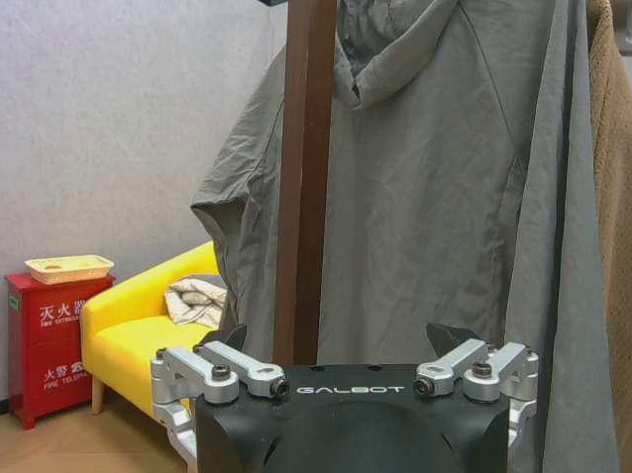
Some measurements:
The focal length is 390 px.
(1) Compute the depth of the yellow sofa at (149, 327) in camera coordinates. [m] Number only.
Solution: 1.585
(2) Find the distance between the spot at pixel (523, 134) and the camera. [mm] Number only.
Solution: 311
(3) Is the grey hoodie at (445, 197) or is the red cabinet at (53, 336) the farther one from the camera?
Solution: red cabinet
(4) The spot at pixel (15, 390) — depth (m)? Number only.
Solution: 1.533
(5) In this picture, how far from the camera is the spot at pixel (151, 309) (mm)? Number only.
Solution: 1712
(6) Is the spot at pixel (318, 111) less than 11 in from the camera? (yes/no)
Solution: no
